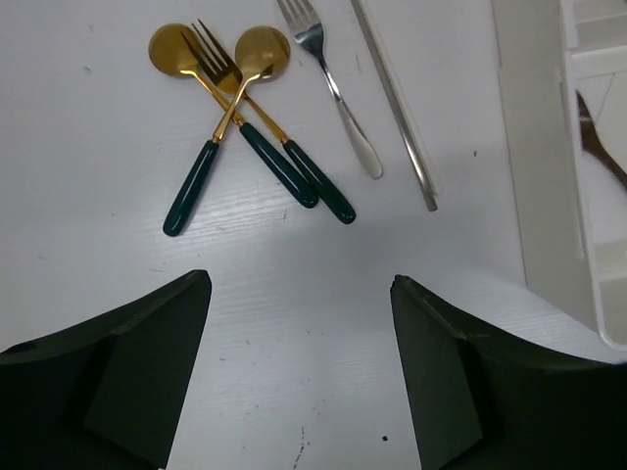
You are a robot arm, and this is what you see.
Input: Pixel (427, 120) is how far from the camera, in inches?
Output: About 12.1 inches from the camera.
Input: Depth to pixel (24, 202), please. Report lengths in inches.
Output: Roughly 12.2 inches.
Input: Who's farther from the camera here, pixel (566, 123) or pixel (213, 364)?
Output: That would be pixel (213, 364).
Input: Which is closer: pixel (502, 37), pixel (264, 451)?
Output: Pixel (502, 37).
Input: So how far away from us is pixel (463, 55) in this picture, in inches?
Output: Close to 11.9 inches.
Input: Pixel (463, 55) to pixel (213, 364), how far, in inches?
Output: About 12.8 inches.
